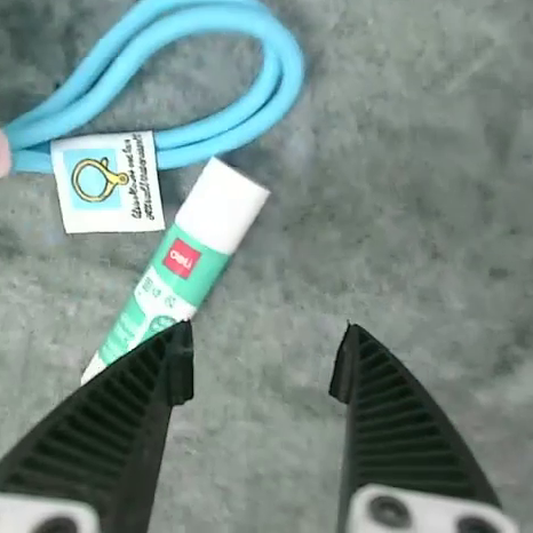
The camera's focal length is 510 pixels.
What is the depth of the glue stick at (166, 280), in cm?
16.2
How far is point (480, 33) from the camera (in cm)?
15.9
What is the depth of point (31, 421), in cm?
18.4
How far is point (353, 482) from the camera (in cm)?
8.2
